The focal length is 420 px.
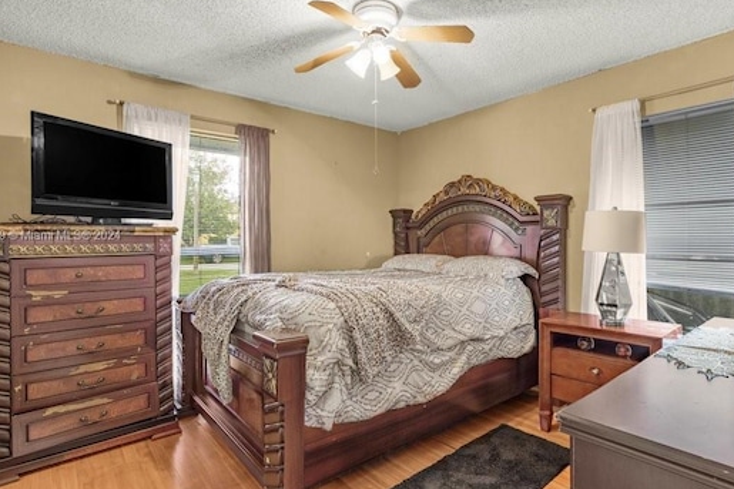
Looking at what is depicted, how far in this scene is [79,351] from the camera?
2582mm

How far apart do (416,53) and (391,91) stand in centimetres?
79

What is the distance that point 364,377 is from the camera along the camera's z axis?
6.80ft

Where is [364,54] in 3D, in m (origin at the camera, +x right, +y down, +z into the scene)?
(-0.01, -1.07, 2.35)

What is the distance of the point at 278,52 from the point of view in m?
2.92

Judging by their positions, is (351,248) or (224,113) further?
(351,248)

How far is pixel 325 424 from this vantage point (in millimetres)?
1932

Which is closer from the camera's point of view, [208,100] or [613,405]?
[613,405]

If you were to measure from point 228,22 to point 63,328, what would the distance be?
2023mm

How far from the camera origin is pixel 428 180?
4.59 m

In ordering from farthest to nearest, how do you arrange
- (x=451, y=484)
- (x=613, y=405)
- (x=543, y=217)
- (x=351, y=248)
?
(x=351, y=248)
(x=543, y=217)
(x=451, y=484)
(x=613, y=405)

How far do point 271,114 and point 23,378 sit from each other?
2.72 metres

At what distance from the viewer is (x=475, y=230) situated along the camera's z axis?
391 cm

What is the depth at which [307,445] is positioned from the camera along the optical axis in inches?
79.2

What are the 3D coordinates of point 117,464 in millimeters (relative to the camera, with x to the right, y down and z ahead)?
(-1401, 1239, 2500)

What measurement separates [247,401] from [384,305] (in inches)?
34.2

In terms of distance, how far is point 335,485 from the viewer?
7.21ft

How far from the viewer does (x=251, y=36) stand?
2.70 metres

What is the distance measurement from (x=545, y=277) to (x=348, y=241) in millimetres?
2122

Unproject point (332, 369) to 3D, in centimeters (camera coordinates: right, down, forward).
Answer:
(-15, 58, 196)

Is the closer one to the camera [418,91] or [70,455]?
[70,455]

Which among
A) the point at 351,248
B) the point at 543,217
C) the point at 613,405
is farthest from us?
the point at 351,248

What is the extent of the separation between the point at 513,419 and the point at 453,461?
76 centimetres
